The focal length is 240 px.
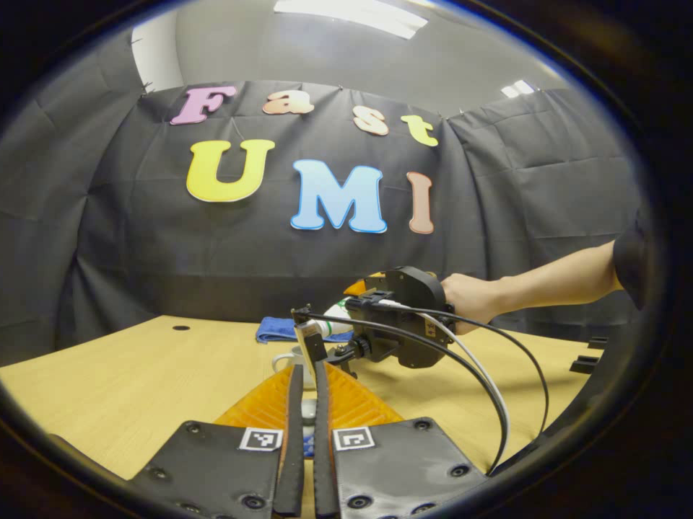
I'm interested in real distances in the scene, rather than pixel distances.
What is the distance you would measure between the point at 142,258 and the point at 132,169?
0.466 m

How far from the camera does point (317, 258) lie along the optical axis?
82.5 centimetres

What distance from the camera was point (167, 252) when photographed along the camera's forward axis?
628mm

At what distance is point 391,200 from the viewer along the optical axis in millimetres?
964

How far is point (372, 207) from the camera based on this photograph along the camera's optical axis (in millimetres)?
920

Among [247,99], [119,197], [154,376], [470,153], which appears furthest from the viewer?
[470,153]

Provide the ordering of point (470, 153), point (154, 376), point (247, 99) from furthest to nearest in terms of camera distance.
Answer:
point (470, 153), point (247, 99), point (154, 376)

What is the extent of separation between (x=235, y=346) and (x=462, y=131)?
172.2 cm

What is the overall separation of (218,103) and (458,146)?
53.11 inches

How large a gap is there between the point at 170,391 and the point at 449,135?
67.00 inches

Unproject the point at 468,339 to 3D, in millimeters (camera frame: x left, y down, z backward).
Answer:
(-385, 263, -594)

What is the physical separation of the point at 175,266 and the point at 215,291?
0.600 feet

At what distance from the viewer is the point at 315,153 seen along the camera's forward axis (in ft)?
2.904

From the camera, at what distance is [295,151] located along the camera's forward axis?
86.3 cm

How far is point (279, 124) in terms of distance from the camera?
0.870 m

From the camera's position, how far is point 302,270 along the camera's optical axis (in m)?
0.801

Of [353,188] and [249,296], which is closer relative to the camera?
[249,296]

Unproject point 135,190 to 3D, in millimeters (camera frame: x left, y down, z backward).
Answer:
(802, -328, -579)

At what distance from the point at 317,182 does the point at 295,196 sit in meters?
0.115

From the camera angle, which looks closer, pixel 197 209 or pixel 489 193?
pixel 197 209

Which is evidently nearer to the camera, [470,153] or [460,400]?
[460,400]

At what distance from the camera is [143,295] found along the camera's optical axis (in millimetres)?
595

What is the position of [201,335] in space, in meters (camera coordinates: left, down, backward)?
(0.399, 0.245, -0.519)
